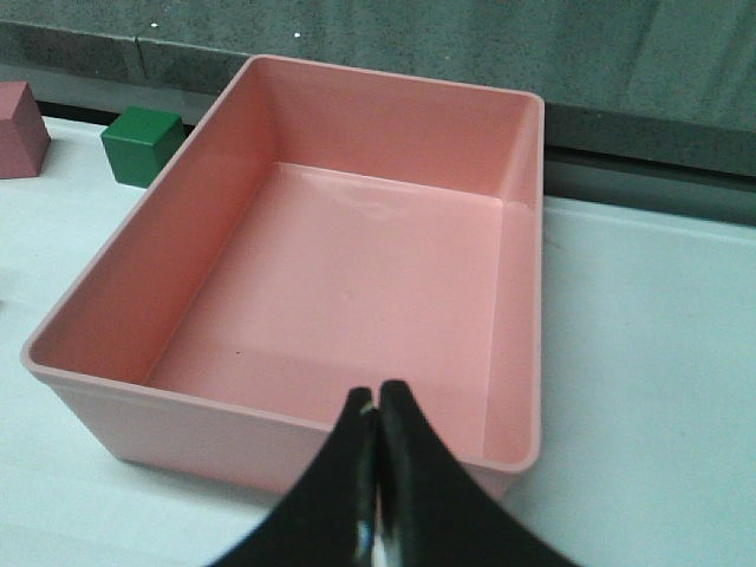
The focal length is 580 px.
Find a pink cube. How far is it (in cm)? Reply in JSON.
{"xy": [25, 138], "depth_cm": 49.5}
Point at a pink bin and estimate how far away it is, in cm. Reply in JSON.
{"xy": [337, 236], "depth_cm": 47.9}
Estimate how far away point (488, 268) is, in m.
0.463
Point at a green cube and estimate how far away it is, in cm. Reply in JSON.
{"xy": [143, 138], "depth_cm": 48.0}
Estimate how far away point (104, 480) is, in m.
0.331
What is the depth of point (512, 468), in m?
0.243
